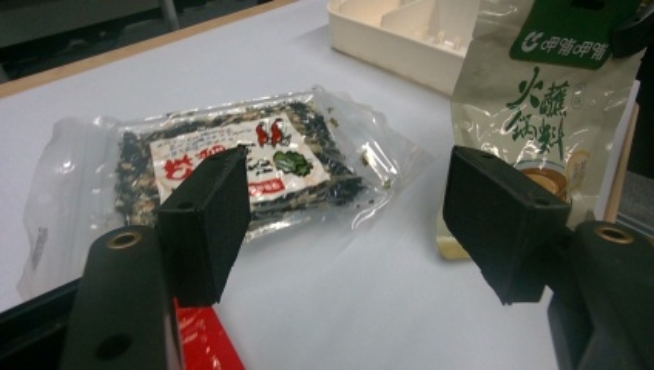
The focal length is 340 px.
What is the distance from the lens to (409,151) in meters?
0.306

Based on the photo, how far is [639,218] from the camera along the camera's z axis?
1156mm

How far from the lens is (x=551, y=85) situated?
0.710 feet

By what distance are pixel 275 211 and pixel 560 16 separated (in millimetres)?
211

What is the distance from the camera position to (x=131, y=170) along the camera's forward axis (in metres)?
0.253

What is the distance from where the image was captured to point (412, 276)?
0.220 metres

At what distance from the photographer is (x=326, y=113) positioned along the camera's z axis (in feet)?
1.057

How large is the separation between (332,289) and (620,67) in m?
0.232

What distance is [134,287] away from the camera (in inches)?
2.32

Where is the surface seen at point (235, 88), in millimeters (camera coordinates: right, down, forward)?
(-100, -106, 369)

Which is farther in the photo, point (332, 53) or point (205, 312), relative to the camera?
point (332, 53)

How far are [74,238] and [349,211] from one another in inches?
6.97

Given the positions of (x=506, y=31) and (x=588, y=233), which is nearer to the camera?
(x=588, y=233)

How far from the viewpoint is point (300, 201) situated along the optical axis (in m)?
0.235

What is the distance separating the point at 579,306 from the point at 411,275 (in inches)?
6.37

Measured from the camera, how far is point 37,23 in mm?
1325

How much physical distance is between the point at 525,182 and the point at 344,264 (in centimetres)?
15.5

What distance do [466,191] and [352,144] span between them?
200 mm

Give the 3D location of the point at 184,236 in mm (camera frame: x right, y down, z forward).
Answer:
(-31, 12, 74)

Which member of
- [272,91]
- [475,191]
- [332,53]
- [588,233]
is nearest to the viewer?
[588,233]

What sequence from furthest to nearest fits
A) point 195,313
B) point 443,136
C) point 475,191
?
point 443,136
point 195,313
point 475,191

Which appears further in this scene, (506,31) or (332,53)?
(332,53)

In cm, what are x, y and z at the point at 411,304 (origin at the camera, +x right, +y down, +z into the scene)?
(5.3, 7.4, 20.6)
